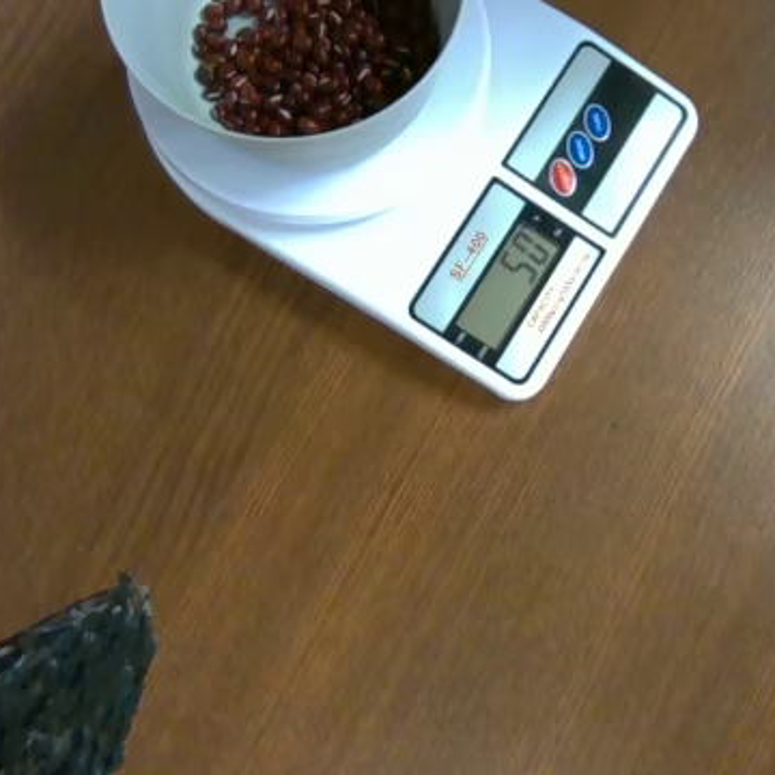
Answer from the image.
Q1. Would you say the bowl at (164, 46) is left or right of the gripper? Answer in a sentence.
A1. Relative to my fingers, the bowl at (164, 46) is on my left.

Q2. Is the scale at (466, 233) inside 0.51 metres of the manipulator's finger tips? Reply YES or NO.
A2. YES

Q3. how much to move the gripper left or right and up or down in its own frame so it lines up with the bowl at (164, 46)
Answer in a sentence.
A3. The sideways and vertical offset from the gripper's axis to the bowl at (164, 46) is 4.6 inches left and 2.9 inches up.

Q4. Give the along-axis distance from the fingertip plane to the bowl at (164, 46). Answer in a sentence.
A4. The axial distance from the jaws to the bowl at (164, 46) is 8.2 inches.

